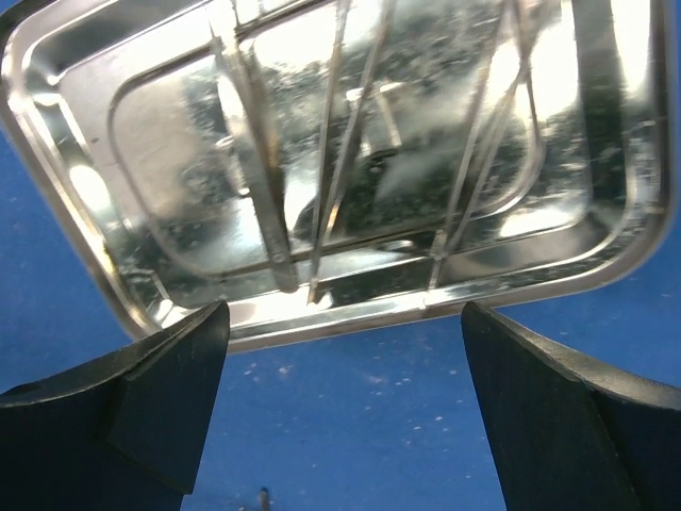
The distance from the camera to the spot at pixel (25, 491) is 2.3 inches.
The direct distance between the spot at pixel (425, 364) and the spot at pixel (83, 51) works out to 7.8 inches.
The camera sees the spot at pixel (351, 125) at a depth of 6.3 inches.
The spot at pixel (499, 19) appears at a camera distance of 5.3 inches.
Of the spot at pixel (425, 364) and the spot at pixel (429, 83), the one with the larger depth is the spot at pixel (425, 364).
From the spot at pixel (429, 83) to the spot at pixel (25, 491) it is 5.9 inches.
